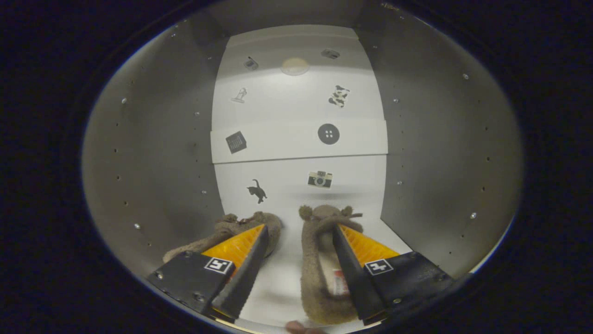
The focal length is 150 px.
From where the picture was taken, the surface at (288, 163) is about ten inches away.
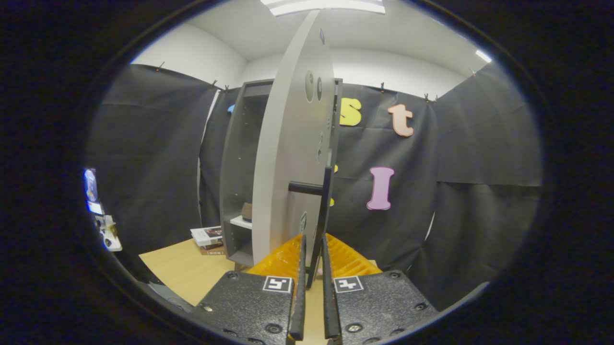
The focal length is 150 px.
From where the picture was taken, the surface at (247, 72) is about sixty-two inches away.
